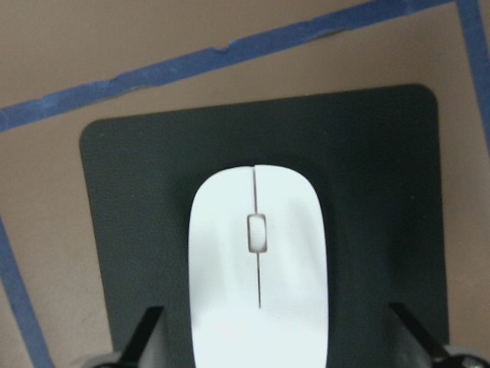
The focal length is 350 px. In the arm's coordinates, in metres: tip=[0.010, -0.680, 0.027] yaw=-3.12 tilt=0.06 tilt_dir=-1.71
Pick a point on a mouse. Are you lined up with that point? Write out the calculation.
Mouse: pixel (259, 285)
Going straight down, the gripper lands at: (273, 314)
Gap right in the image ~ -0.007 m
Gap up in the image ~ 0.014 m
Image right, in the arm's axes = (cos(yaw), sin(yaw)) = (cos(-3.12), sin(-3.12)) = (-1.000, -0.022)
Image up, in the arm's axes = (-sin(yaw), cos(yaw)) = (0.022, -1.000)
Move = gap right * image right + gap up * image up = -0.007 * (-1.000, -0.022) + 0.014 * (0.022, -1.000) = (0.007, -0.014) m
Goal = tip + move = (0.010, -0.680) + (0.007, -0.014) = (0.017, -0.694) m
Length of the move = sqrt(0.007**2 + (-0.014)**2) = 0.016 m
Lined up (within 0.02 m)? 0.016 < 0.02, so yes
